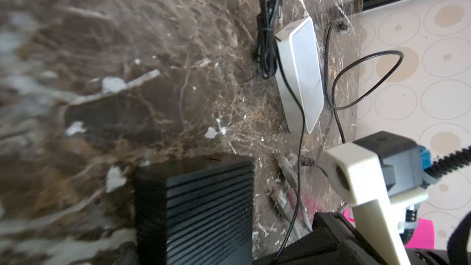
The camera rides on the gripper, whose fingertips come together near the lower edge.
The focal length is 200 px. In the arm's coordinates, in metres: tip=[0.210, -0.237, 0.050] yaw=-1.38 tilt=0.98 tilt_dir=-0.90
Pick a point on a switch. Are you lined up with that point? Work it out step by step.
Switch: at (197, 223)
Spot straight below the gripper: (211, 244)
Offset right in the picture ≈ -0.009 m
Offset up in the picture ≈ 0.014 m
Picture right, in the arm's axes = (cos(yaw), sin(yaw)) = (cos(-1.38), sin(-1.38)) = (0.190, -0.982)
Picture up, in the arm's axes = (-sin(yaw), cos(yaw)) = (0.982, 0.190)
Move = offset right * picture right + offset up * picture up = -0.009 * (0.190, -0.982) + 0.014 * (0.982, 0.190) = (0.012, 0.011) m
New position = tip + move = (0.210, -0.237) + (0.012, 0.011) = (0.222, -0.226) m
Distance to move = sqrt(0.012^2 + 0.011^2) = 0.016 m
Lined up (within 0.02 m)? 0.016 < 0.02, so yes
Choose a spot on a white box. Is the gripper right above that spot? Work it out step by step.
White box: at (303, 72)
Spot straight below the gripper: (211, 244)
Offset right in the picture ≈ 0.138 m
Offset up in the picture ≈ 0.105 m
Picture right, in the arm's axes = (cos(yaw), sin(yaw)) = (cos(-1.38), sin(-1.38)) = (0.190, -0.982)
Picture up, in the arm's axes = (-sin(yaw), cos(yaw)) = (0.982, 0.190)
Move = offset right * picture right + offset up * picture up = 0.138 * (0.190, -0.982) + 0.105 * (0.982, 0.190) = (0.129, -0.116) m
New position = tip + move = (0.210, -0.237) + (0.129, -0.116) = (0.339, -0.353) m
Distance to move = sqrt(0.129^2 + (-0.116)^2) = 0.173 m
Lined up (within 0.02 m)? 0.173 >= 0.02, so no
